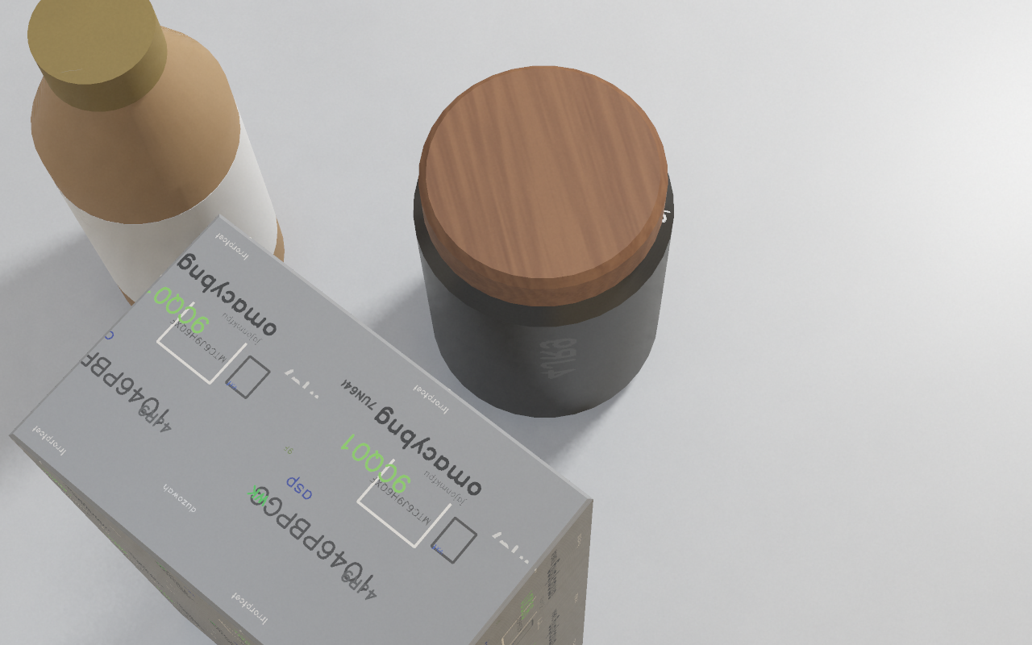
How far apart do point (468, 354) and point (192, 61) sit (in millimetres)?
108

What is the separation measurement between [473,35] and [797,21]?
0.104 meters

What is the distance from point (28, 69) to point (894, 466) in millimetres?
297

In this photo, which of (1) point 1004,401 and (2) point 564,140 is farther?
(1) point 1004,401

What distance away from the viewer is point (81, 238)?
1.710 ft

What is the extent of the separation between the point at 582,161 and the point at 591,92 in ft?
0.064

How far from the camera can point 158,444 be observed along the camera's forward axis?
0.324 m

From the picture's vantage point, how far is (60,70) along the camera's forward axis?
1.288 feet

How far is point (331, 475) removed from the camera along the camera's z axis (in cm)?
32.1

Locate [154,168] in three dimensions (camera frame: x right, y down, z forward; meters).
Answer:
(-0.089, -0.038, 0.419)

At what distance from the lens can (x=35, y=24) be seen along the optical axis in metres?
0.397

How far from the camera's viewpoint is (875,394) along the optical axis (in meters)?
0.497

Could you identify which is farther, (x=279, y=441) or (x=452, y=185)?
(x=452, y=185)

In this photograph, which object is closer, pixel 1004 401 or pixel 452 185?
pixel 452 185

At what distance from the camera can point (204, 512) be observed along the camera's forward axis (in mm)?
319

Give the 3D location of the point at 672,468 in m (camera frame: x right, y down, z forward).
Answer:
(0.045, 0.042, 0.490)

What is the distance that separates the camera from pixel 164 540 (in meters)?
0.317
